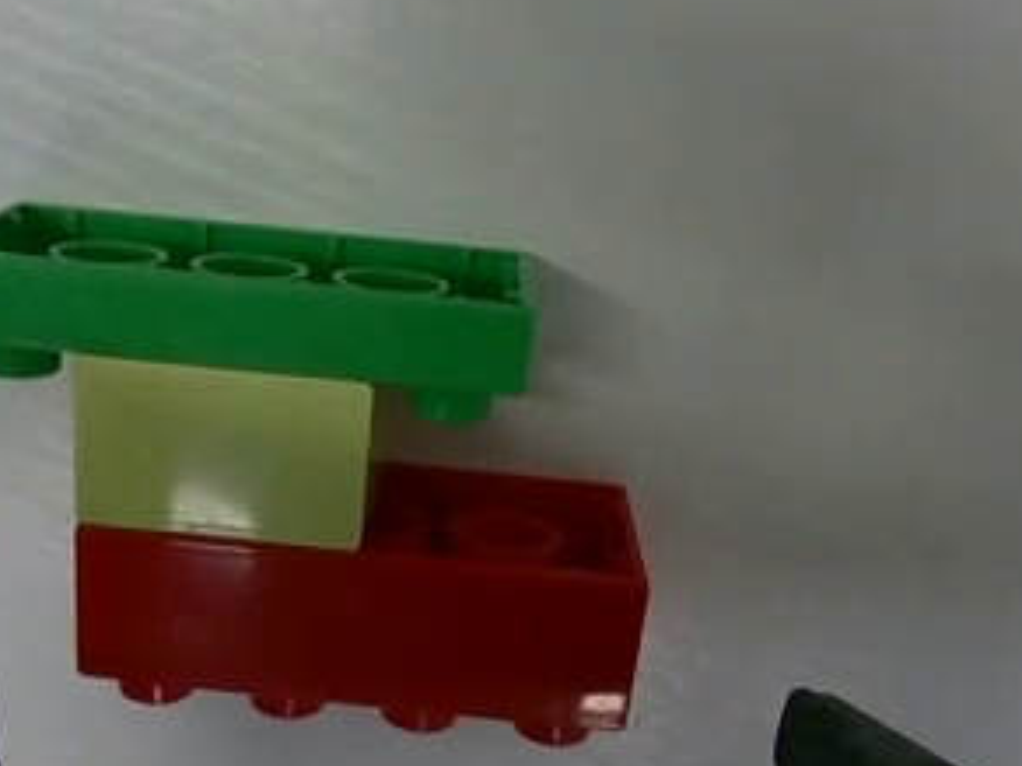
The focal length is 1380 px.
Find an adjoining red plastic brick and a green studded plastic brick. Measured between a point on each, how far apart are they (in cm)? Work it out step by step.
Adjoining red plastic brick: at (491, 596), depth ~ 15.2 cm
Green studded plastic brick: at (47, 281), depth ~ 14.0 cm
Offset in the image plane ~ 5.6 cm
Depth offset = 15.2 - 14.0 = 1.2 cm
Distance = sqrt(offset in the image plane**2 + depth offset**2) = sqrt(5.6**2 + 1.2**2) = 5.7 cm
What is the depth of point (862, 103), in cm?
15.9
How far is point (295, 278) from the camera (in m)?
0.15
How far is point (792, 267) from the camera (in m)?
0.17
